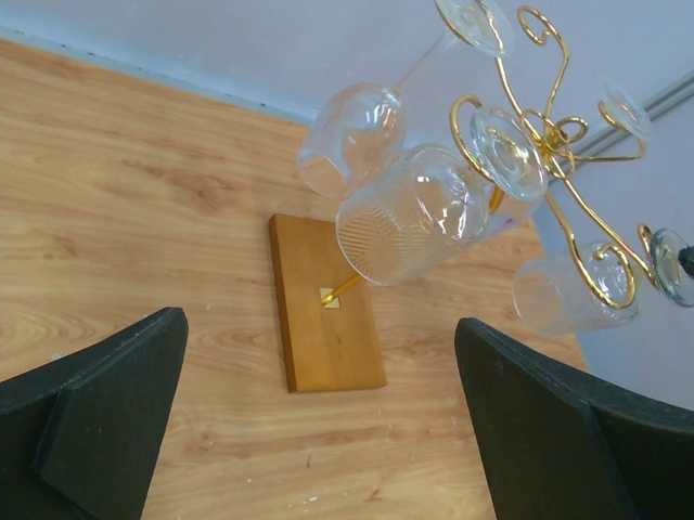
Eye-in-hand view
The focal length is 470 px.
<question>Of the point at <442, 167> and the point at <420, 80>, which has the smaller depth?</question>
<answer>The point at <442, 167> is nearer.</answer>
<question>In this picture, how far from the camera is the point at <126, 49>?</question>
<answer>Around 55.7 centimeters.</answer>
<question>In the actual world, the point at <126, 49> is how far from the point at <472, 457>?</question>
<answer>66.5 centimeters or so.</answer>
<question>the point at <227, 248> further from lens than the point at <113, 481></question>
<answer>Yes</answer>
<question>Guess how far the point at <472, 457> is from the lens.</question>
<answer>Its depth is about 59.5 centimeters.</answer>
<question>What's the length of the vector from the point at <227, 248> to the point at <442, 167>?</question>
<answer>It comes to 32.5 centimeters.</answer>
